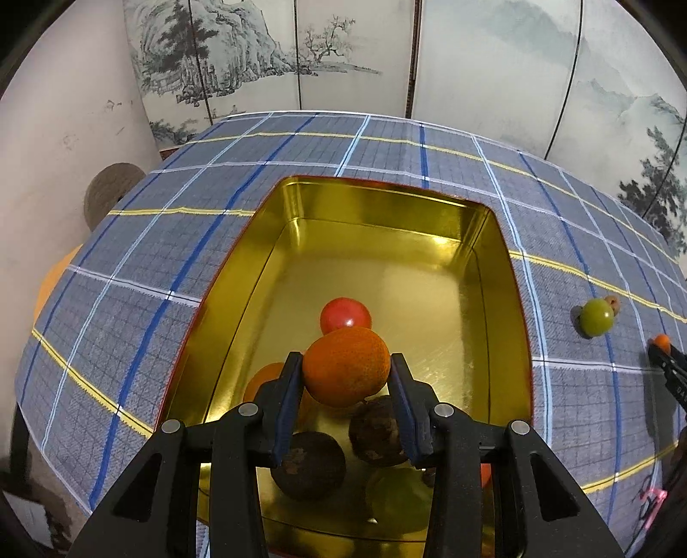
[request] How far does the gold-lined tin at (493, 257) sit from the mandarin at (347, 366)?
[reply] Straight line: 5.7 inches.
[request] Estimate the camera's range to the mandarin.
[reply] 3.8 inches or so.
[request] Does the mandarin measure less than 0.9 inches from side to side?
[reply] nope
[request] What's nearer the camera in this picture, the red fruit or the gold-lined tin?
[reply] The red fruit is closest.
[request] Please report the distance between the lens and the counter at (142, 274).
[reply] 8.1 inches from the camera.
